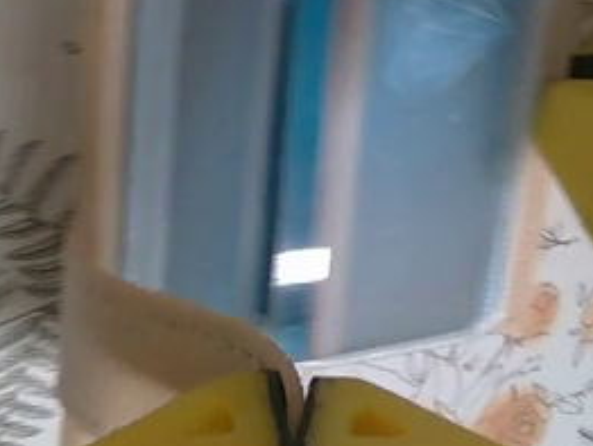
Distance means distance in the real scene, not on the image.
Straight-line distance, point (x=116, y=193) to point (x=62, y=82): 23mm.
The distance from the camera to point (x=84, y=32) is 157mm.
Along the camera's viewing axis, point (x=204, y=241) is 173mm out.
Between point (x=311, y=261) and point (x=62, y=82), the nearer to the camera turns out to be point (x=62, y=82).
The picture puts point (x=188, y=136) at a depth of 163mm.
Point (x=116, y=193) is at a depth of 161mm.
